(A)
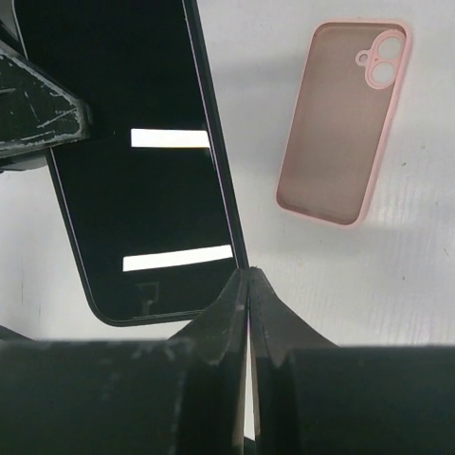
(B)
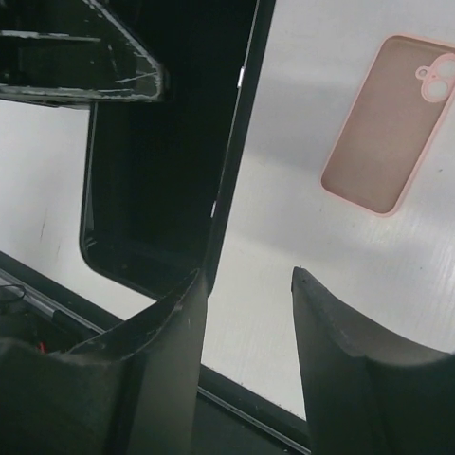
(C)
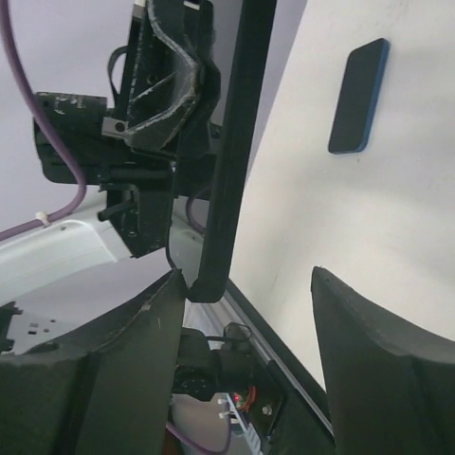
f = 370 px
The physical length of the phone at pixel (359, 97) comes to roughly 6 inches.
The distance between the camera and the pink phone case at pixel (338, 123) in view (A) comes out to 11 inches.
